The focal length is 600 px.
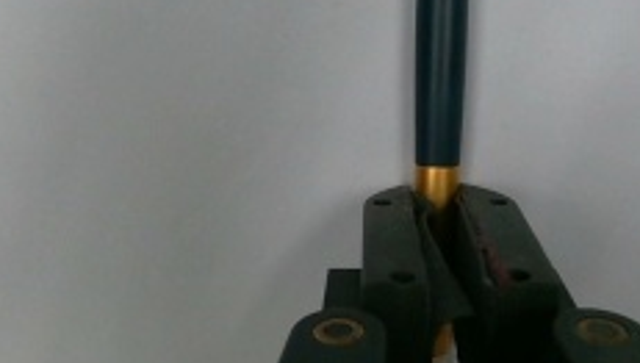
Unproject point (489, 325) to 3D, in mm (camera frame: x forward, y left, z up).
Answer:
(72, -21, -18)

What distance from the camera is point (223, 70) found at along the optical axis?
0.108 meters

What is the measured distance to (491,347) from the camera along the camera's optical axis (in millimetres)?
72

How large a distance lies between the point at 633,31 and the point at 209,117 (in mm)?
75

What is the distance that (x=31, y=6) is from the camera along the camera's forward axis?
0.110 metres

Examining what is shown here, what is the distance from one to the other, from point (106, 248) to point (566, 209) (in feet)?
0.284

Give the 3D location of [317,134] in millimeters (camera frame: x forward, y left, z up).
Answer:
(109, 0, 8)

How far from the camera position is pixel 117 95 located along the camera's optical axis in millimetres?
111

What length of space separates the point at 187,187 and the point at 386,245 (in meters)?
0.048

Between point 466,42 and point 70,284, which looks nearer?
point 466,42

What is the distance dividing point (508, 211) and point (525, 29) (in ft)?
0.116

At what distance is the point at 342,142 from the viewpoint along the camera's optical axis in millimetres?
109

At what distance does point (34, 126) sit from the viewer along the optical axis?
0.114 meters

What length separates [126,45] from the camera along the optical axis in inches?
4.30

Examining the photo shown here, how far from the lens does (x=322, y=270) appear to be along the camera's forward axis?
11.4cm

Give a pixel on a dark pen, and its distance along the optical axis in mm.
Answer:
(441, 29), 91 mm
